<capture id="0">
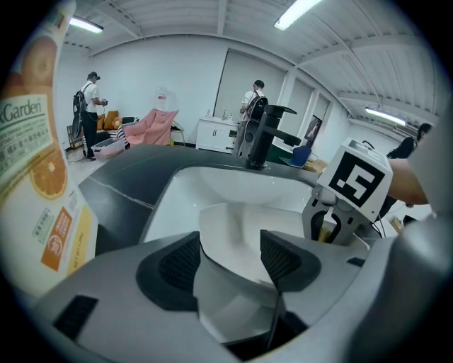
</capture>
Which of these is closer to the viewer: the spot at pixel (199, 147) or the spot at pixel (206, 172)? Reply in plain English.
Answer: Closer: the spot at pixel (206, 172)
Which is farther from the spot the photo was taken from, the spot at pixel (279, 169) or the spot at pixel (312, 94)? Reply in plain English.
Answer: The spot at pixel (312, 94), it's more distant.
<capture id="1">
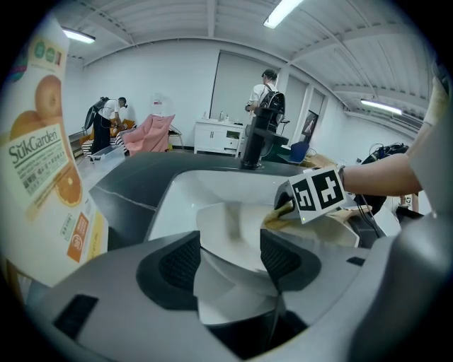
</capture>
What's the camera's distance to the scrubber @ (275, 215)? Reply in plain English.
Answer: I'd estimate 0.9 feet.
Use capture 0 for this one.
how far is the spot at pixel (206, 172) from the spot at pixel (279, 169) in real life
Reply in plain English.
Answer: About 0.9 feet apart.
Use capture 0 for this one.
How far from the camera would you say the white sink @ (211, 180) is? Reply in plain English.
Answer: The depth is 0.9 feet.
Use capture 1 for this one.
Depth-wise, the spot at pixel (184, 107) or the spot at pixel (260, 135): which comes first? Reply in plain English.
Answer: Looks like the spot at pixel (260, 135).
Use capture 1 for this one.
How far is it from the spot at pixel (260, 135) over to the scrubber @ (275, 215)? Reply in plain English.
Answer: Best guess: 0.8 feet.
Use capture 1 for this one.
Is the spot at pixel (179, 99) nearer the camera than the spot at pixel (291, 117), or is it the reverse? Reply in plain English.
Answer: Looks like the spot at pixel (179, 99).
